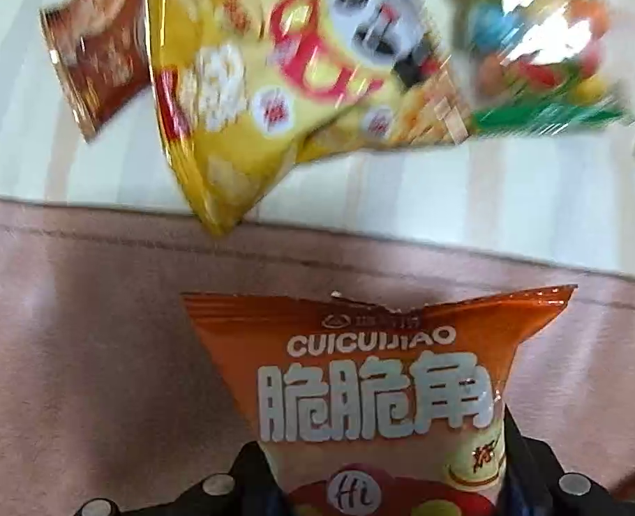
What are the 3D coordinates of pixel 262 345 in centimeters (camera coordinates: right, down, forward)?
(-1.1, 1.7, 8.3)

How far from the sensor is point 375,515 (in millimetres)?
72

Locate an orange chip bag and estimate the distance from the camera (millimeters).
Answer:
(383,395), 75 millimeters

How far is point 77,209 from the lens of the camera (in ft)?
0.56

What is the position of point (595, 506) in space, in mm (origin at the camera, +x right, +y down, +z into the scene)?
(48, 45, 55)

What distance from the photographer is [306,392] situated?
3.06 inches

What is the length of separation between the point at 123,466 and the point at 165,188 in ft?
0.41

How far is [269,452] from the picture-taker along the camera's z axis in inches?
3.00

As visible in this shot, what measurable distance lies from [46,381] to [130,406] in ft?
0.15

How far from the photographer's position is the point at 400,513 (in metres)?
0.07

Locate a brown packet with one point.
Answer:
(111, 47)

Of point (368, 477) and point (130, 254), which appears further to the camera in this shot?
point (130, 254)

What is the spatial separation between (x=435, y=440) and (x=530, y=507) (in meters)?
0.02

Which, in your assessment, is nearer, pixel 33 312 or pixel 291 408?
pixel 291 408

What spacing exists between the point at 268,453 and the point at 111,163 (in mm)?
151

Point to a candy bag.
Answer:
(536,47)

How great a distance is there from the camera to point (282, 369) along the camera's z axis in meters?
0.08

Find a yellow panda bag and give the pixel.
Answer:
(306, 95)

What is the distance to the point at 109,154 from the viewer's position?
0.569 feet

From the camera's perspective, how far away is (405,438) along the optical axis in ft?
0.24
